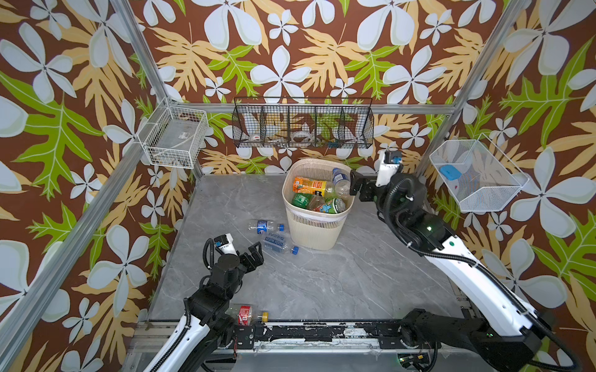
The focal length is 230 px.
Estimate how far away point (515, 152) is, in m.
0.688
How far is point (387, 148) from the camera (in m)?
1.136
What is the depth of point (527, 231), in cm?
66.2
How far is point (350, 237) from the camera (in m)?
0.997
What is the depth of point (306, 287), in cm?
86.6
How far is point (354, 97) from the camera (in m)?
0.926
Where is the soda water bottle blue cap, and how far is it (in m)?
(275, 242), 0.920 m
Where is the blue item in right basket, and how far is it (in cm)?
(452, 173), 87.5 cm
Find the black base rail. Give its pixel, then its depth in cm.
(397, 333), 75.8 cm
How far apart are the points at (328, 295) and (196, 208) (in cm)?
72.9
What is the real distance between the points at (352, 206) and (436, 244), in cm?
30.4
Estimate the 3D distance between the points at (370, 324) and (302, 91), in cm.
89.9
